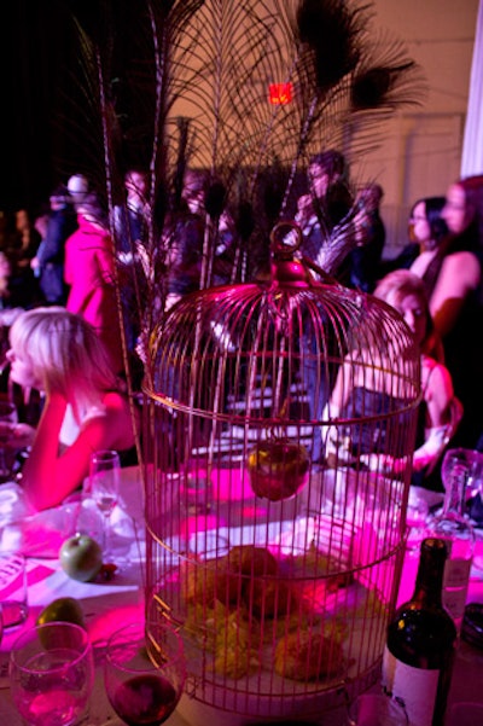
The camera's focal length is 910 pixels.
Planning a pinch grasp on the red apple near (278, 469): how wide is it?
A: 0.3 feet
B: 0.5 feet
A

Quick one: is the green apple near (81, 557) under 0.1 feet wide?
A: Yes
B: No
B

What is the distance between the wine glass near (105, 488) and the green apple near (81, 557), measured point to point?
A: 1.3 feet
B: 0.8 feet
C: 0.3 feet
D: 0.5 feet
D

